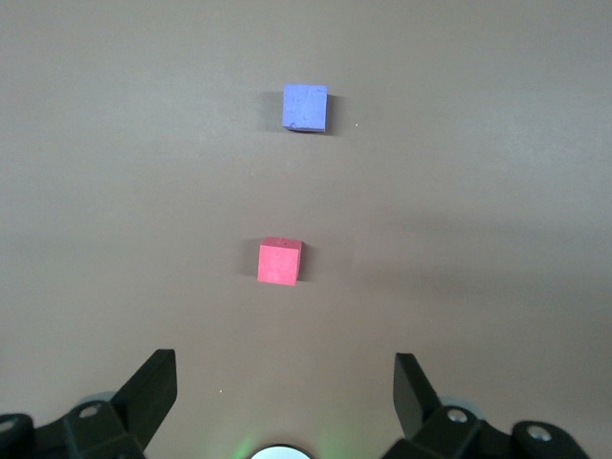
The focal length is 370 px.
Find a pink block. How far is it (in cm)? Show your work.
Position in the image: (279, 252)
Endpoints: (259, 258), (298, 263)
Size in the image = sqrt((298 - 259)**2 + (263 - 258)**2) = 39 px
Physical size ~ 6.0 cm
Distance = focal length * physical size / size in the image = 370 * 6.0 / 39 = 56.9 cm
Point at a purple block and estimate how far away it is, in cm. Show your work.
Position in the image: (304, 100)
Endpoints: (305, 85), (305, 130)
Size in the image = 130 - 85 = 45 px
Physical size ~ 6.1 cm
Distance = focal length * physical size / size in the image = 370 * 6.1 / 45 = 50.2 cm
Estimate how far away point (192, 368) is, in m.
0.678
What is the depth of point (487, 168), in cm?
58.3
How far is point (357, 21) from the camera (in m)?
0.551
